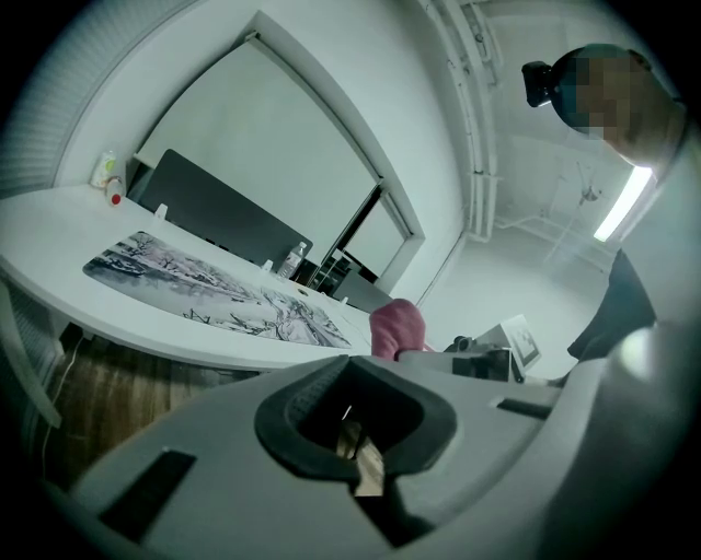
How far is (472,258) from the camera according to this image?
247.1 centimetres

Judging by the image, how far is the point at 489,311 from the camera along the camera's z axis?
6.813 ft

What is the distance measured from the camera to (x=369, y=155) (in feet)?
3.43

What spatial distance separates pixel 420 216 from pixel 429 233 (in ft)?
1.28

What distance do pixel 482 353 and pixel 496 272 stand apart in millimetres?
3026

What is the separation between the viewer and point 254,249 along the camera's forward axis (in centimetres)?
71.5

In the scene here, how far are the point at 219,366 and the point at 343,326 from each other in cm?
61.9

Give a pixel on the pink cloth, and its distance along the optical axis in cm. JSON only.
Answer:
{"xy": [397, 327], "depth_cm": 17.2}

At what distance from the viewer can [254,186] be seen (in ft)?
2.39

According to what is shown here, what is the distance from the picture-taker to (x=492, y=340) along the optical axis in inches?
6.18

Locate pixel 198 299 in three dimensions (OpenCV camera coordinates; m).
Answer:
(-0.351, 0.049, 0.301)

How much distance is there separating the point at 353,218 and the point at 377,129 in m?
0.64

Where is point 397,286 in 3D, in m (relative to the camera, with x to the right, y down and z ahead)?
(0.520, 0.089, 1.815)

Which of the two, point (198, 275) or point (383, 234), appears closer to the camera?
point (198, 275)

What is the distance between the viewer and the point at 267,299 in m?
0.55

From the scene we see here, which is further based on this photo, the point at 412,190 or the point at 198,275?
the point at 412,190

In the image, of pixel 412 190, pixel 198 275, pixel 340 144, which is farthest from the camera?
pixel 412 190

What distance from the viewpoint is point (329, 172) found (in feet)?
3.10
